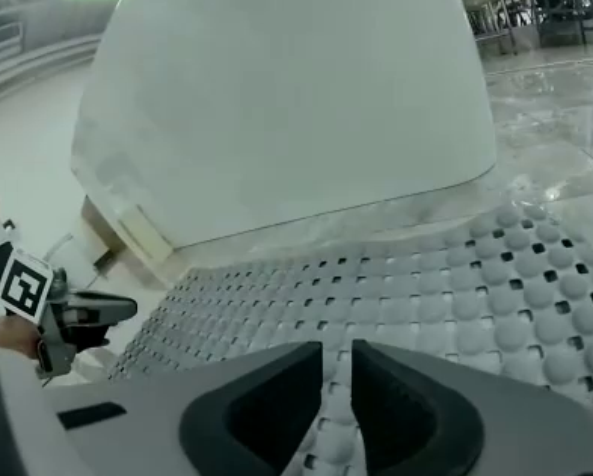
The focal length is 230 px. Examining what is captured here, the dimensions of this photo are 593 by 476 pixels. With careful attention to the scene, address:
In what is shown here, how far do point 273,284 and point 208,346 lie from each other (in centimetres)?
11.4

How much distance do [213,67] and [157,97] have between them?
0.159m

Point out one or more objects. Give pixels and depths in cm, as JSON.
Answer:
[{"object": "mat", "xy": [489, 293], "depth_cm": 13.3}, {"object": "tub", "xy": [293, 52], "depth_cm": 23.9}]

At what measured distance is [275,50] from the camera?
24.6cm

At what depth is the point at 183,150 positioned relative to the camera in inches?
17.06

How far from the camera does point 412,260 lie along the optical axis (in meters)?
0.203

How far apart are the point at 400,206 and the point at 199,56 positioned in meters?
0.376

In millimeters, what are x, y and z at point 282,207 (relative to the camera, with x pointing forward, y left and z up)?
(421, 26, 55)

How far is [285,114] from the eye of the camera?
0.299m

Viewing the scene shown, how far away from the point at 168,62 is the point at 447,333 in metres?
0.521

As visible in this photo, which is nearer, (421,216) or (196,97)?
(421,216)

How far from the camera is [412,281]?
18.6cm

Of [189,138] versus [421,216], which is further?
[189,138]

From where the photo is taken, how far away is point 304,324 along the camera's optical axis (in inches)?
8.63

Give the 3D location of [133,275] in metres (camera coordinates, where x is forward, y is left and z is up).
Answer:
(0.839, 0.651, -0.150)

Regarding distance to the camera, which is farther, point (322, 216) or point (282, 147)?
point (322, 216)

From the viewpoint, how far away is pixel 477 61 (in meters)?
0.177

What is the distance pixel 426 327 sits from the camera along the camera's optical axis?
0.487 ft
